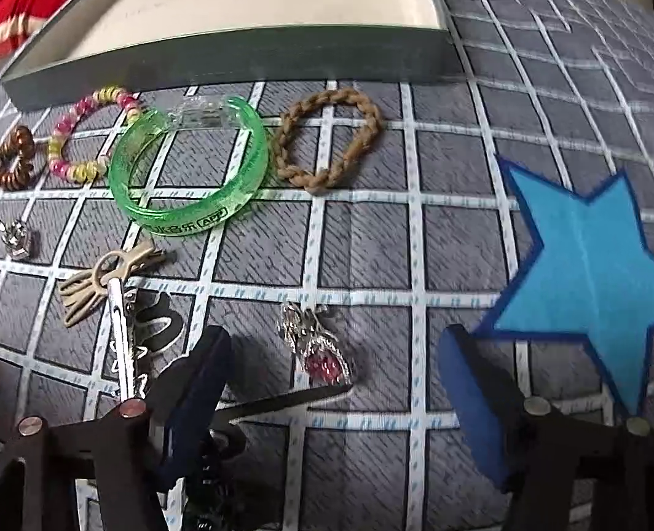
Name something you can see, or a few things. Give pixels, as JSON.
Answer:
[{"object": "green bangle", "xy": [185, 179]}]

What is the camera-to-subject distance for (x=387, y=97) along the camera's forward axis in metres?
0.18

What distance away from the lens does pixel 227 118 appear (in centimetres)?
16.9

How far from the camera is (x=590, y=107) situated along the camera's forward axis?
0.18m

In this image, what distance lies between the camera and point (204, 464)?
10.3cm

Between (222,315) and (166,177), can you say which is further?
(166,177)

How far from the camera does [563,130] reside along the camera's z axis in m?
0.17

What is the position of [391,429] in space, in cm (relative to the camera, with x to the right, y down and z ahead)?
(2.0, 5.3, 11.3)

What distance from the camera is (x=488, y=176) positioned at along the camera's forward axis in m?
0.15

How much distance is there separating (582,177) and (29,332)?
27.0cm

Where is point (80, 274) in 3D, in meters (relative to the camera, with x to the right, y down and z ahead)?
(-0.105, 0.006, 0.136)

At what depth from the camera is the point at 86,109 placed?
0.599 feet

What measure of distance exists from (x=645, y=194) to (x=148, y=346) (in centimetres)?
24.9

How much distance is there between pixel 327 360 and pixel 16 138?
203mm

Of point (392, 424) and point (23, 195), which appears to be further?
point (23, 195)

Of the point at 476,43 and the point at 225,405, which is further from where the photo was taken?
the point at 476,43

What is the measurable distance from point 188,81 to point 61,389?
0.17 meters

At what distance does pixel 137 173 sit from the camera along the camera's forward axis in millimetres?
161
